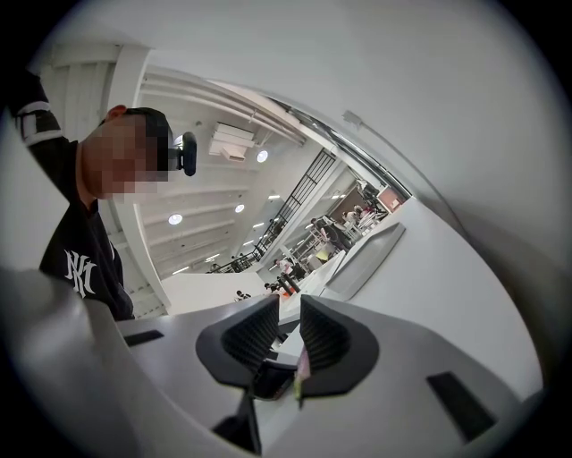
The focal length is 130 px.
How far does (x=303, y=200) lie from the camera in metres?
6.114

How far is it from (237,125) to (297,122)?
6.865 ft

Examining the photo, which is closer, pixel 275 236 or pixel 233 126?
pixel 233 126

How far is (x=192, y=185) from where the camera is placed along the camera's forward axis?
410.7cm

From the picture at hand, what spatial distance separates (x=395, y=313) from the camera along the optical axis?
0.606ft

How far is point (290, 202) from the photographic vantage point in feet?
20.599

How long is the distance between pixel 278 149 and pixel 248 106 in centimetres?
257.6

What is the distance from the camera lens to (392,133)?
36.7cm

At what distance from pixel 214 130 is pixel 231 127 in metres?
0.533

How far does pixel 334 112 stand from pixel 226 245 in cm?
762.8

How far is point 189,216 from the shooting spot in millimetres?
4827

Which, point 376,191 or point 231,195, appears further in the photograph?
point 231,195

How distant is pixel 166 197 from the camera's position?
363.3 cm

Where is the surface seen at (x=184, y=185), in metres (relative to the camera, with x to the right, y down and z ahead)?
(-3.557, -1.488, 3.889)

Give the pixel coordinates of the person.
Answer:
[90, 241]

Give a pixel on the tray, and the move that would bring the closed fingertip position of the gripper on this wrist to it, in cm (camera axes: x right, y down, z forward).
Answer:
[366, 259], offset (33.8, 7.7, 40.5)

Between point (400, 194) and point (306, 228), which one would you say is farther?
point (306, 228)

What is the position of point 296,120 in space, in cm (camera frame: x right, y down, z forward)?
(30.5, -383.7, 402.9)

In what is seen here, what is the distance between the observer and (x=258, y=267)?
6.680 metres
